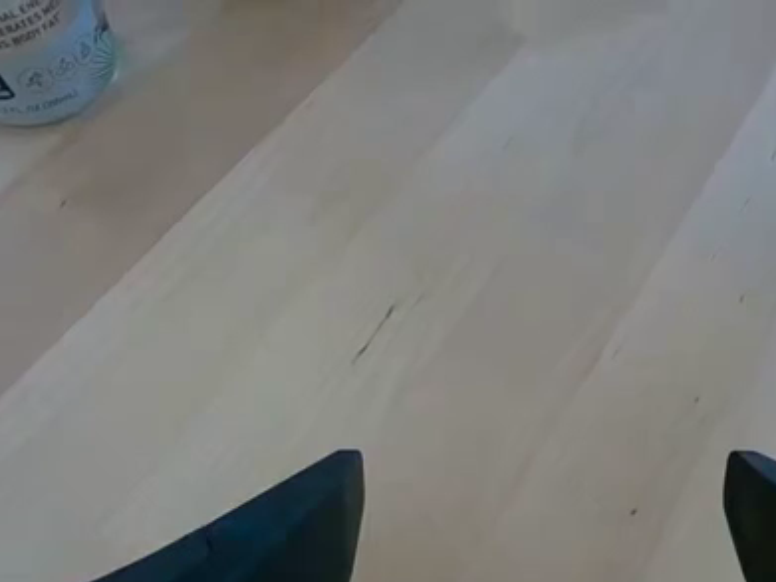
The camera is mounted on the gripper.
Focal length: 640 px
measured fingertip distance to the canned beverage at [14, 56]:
0.195 metres
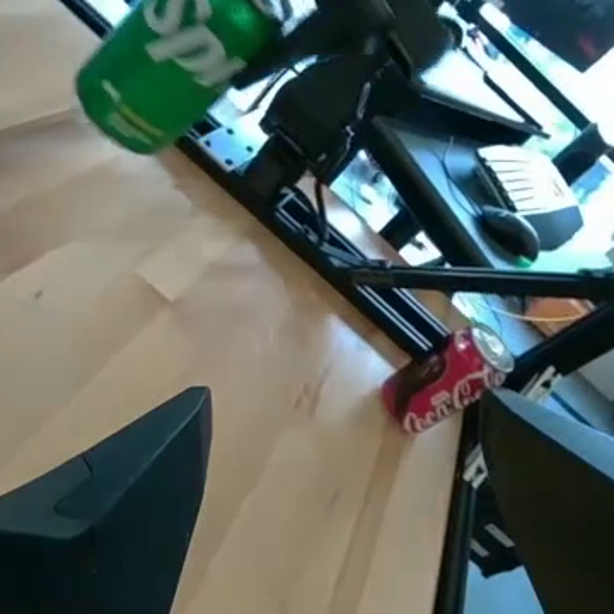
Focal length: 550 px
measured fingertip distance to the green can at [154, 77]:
0.242 metres
